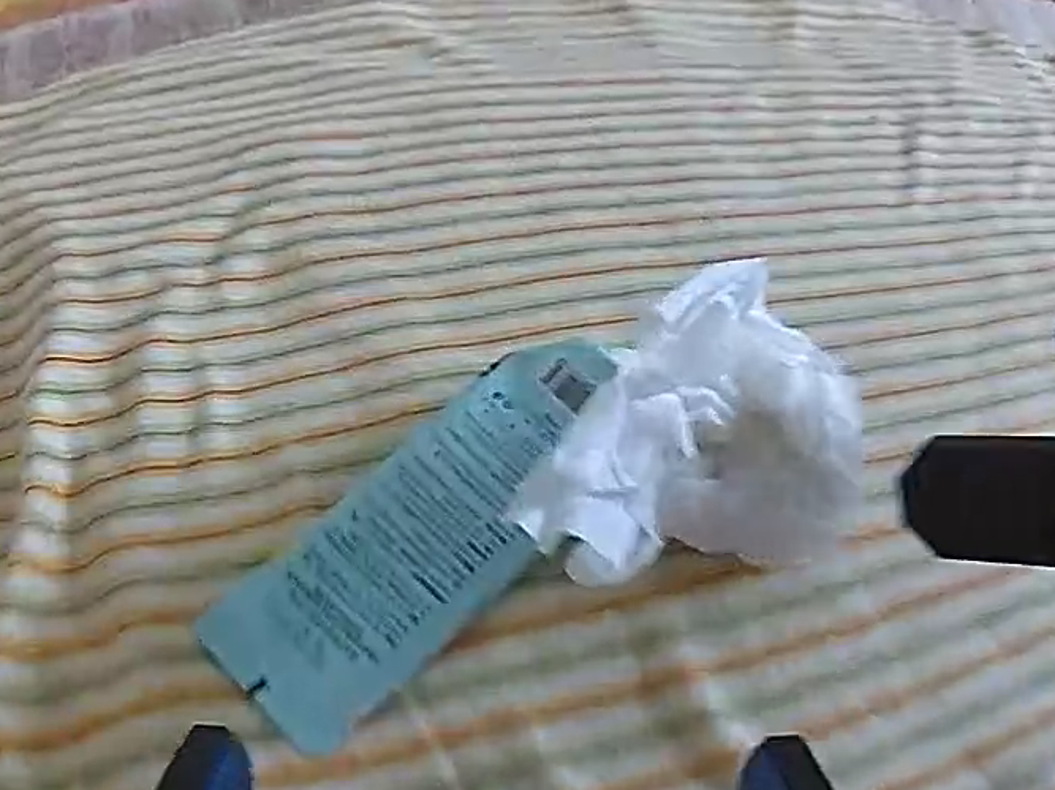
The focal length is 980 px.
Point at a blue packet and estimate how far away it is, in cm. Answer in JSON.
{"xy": [320, 634], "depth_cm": 17.9}
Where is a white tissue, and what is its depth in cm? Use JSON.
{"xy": [723, 427], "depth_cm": 17.7}
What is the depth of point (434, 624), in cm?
18.1
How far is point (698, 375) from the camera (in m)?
0.173
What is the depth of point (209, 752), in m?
0.110
